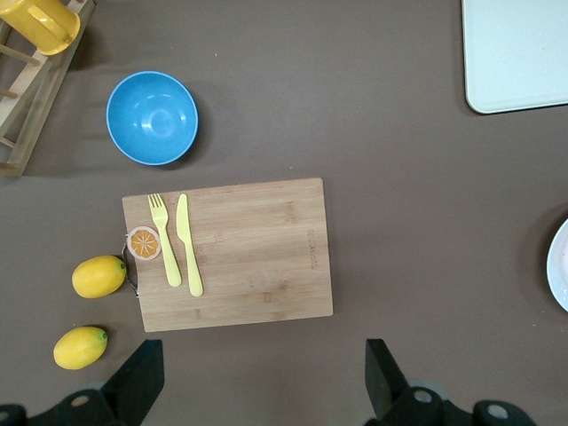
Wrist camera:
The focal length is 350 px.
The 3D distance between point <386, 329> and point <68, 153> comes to 61.9cm.
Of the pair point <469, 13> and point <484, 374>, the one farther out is point <484, 374>.
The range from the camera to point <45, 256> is 58.7cm.
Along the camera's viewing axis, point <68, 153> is 56.3cm out.
